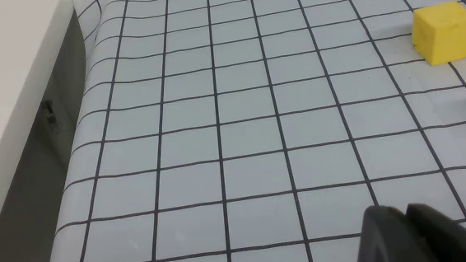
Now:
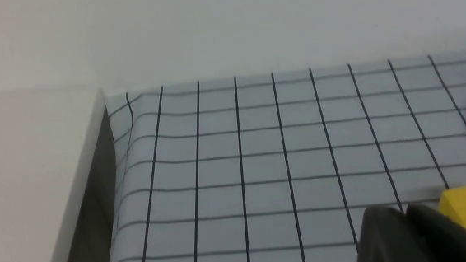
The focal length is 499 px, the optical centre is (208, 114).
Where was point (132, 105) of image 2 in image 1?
[101, 0]
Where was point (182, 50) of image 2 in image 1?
out of view
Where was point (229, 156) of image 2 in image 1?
[198, 25]
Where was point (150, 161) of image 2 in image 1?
[117, 37]
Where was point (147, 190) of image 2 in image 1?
[114, 58]
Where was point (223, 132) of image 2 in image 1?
[192, 8]
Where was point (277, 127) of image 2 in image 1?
out of view
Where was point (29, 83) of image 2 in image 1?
out of view
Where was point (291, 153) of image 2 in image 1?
[262, 15]
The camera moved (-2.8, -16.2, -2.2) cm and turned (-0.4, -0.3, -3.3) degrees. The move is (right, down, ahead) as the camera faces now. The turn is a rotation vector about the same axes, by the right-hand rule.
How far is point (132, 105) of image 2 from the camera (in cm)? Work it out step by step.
Same point in image 1: (101, 0)
Lens distortion: small
With the camera's turn undone = (101, 0) rotated by (0.4, 0.3, 3.3) degrees = (110, -9)
Shift in y = -9 - 105 = -114 px
Pixels from centre = -9 - 114 = -123 px
Depth = (focal length × move down - pixels from centre × move ahead) / shift = (499 × (-16.2) - (-123) × (-2.2)) / (-114) = (-8083.8 - 270.6) / (-114) = -8354.4 / (-114) = 73.3 cm
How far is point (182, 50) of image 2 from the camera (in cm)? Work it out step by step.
Same point in image 1: out of view, so can't triangulate
Estimated depth ≈ 71.5 cm
